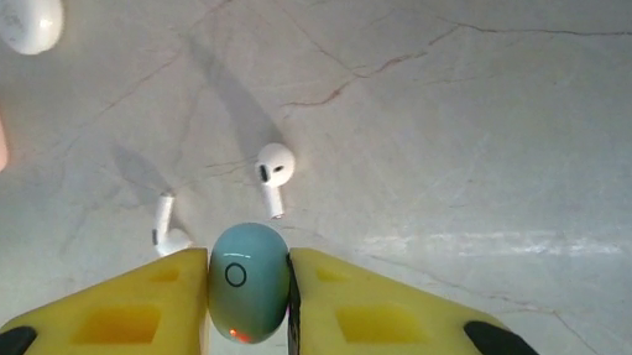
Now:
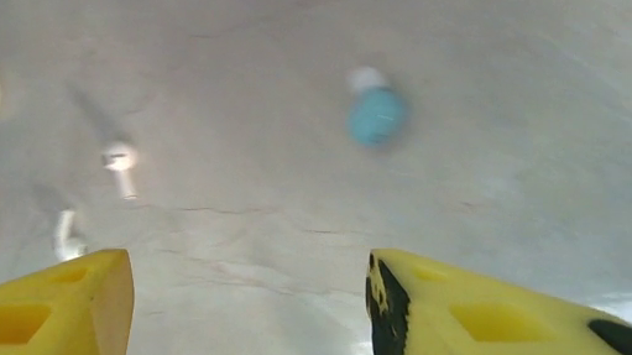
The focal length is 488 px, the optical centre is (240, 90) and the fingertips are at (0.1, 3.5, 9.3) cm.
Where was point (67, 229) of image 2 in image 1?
[168, 218]
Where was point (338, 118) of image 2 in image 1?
out of view
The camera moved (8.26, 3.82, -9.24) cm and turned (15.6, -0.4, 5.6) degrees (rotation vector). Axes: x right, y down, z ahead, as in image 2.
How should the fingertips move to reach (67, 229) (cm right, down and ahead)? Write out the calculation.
Match in image 1: (168, 218)
Lens distortion: small
Corrected for the turn = (168, 218) rotated by (-15.6, 0.4, -5.6) degrees = (184, 382)
Parallax in y = 382 - 229 = 153 px
Pixels from centre = 382 - 90 = 292 px
Depth = (focal length * move down - pixels from centre * move ahead) / parallax = (488 * 3.82 - 292 * (-9.24)) / 153 = (1864.16 - (-2698.08)) / 153 = 4562.24 / 153 = 29.8 cm
Right of the camera = (x - centre x) * depth / focal length = (67 - 240) * 29.8 / 488 = -10.6 cm
Down from the camera = (y - centre y) * depth / focal length = (229 - 90) * 29.8 / 488 = 8.5 cm
Offset = (right, down, depth) - fingertips = (-10.6, 8.5, 29.8) - (0.1, 3.5, 9.3) = (-10.7, 5.0, 20.5) cm
Would closing now pinch that exact spot? no
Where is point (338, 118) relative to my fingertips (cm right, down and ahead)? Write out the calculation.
Match in image 1: out of view, so can't triangulate
Estimated depth: about 18.8 cm
Right of the camera = (x - centre x) * depth / focal length = (338 - 240) * 18.8 / 488 = 3.8 cm
Down from the camera = (y - centre y) * depth / focal length = (118 - 90) * 18.8 / 488 = 1.1 cm
Offset = (right, down, depth) - fingertips = (3.8, 1.1, 18.8) - (0.1, 3.5, 9.3) = (3.7, -2.4, 9.5) cm
Would closing now pinch that exact spot? no
